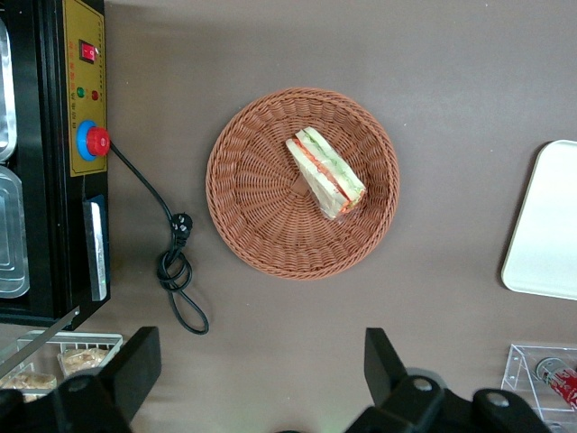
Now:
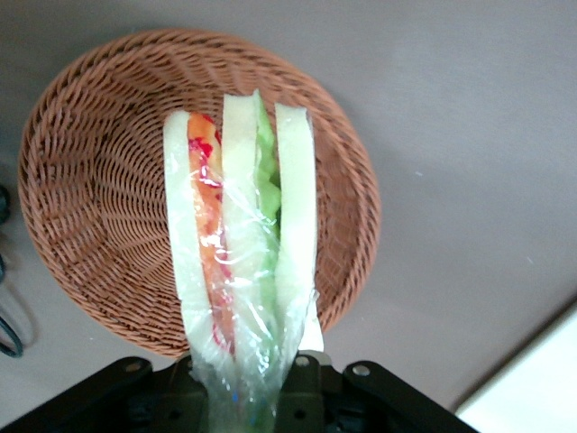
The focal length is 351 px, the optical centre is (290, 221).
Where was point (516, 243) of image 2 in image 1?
[477, 143]
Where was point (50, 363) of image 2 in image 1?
[225, 335]
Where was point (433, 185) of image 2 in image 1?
[415, 127]
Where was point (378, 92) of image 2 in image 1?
[366, 91]
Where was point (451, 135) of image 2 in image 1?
[412, 98]
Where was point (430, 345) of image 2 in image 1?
[460, 229]
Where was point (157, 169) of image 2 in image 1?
[268, 170]
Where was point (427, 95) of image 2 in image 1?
[391, 83]
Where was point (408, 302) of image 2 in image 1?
[433, 204]
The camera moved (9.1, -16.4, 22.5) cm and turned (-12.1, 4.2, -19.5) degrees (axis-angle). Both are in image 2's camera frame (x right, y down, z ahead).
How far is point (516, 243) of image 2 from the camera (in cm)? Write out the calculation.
In image 1: (477, 143)
Lens distortion: small
Without the rotation = (477, 143) rotated by (12.1, -4.2, 19.5) degrees = (482, 132)
Parallax in y = 132 − 243 = -111 px
Pixels from centre = 132 − 221 = -89 px
Depth = (focal length × move down − pixels from centre × move ahead) ÷ parallax = (351 × (-16.4) − (-89) × 22.5) ÷ (-111) = (-5756.4 − (-2002.5)) ÷ (-111) = -3753.9 ÷ (-111) = 33.8 cm
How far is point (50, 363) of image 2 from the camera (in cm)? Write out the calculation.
In image 1: (225, 335)
Lens distortion: small
Without the rotation = (225, 335) rotated by (12.1, -4.2, 19.5) degrees = (180, 228)
Parallax in y = 228 − 363 = -135 px
Pixels from centre = 228 − 221 = 7 px
Depth = (focal length × move down − pixels from centre × move ahead) ÷ parallax = (351 × (-16.4) − 7 × 22.5) ÷ (-135) = (-5756.4 − 157.5) ÷ (-135) = -5913.9 ÷ (-135) = 43.8 cm
